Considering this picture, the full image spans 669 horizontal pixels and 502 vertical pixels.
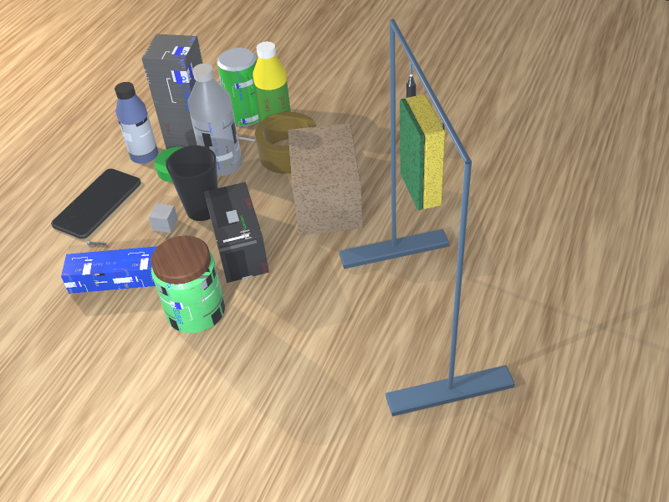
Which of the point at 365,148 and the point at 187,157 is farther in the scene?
the point at 365,148

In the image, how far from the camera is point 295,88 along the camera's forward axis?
1.487 metres

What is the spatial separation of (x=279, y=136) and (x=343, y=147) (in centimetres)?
20.2

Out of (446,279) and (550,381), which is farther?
(446,279)

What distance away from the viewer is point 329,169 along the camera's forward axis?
117.9 cm

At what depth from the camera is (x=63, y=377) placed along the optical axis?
1.072 metres

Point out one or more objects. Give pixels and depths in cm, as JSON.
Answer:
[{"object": "bottle", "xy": [135, 125], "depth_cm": 130.7}, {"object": "sponge", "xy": [421, 151], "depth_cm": 81.0}]

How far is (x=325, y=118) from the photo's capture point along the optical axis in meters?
1.420

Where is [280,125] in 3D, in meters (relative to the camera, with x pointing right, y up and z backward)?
(-0.091, 0.212, -1.362)

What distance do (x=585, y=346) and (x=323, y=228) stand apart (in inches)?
16.30

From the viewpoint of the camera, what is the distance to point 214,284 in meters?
1.071

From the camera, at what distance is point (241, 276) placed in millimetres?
1167

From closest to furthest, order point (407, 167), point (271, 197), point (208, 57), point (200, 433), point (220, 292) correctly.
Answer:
1. point (407, 167)
2. point (200, 433)
3. point (220, 292)
4. point (271, 197)
5. point (208, 57)

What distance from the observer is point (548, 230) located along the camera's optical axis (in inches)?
47.35

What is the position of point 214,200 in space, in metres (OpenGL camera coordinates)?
(-0.175, 0.074, -1.176)

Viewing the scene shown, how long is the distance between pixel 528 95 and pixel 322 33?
1.440 feet

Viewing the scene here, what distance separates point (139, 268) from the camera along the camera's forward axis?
1.147 meters

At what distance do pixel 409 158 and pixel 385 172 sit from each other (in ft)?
1.505
